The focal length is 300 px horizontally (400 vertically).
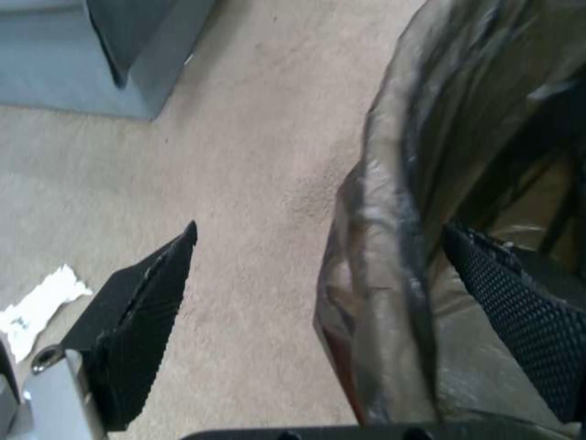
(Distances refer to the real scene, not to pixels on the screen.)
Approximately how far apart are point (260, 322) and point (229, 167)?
0.646ft

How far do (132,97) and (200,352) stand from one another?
351mm

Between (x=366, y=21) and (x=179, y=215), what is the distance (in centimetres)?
41.0

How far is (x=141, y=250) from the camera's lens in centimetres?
44.1

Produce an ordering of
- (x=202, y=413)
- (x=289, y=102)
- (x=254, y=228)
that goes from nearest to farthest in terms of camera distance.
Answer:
(x=202, y=413) < (x=254, y=228) < (x=289, y=102)

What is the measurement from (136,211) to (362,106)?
0.37 meters

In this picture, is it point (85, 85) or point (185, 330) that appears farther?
point (85, 85)

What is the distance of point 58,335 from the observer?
41.7cm

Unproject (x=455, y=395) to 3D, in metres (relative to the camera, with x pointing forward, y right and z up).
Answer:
(0.293, 0.161, -0.126)

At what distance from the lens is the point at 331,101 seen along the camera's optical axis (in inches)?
19.06

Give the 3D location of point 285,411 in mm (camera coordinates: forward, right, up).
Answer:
(321, -6, -150)

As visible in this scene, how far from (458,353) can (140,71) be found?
1.760 ft

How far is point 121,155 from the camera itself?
0.52 metres

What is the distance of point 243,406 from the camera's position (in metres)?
0.33

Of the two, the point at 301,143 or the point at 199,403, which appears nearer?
the point at 199,403

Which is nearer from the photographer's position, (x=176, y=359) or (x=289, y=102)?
(x=176, y=359)

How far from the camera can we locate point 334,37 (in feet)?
1.76

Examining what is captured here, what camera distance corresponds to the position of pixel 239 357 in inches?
13.93

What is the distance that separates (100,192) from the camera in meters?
0.50

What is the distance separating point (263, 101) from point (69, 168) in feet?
1.18

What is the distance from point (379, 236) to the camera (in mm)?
104

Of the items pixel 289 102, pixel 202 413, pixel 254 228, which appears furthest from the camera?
pixel 289 102

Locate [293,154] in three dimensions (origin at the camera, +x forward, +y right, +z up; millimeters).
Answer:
(456, 2, 79)
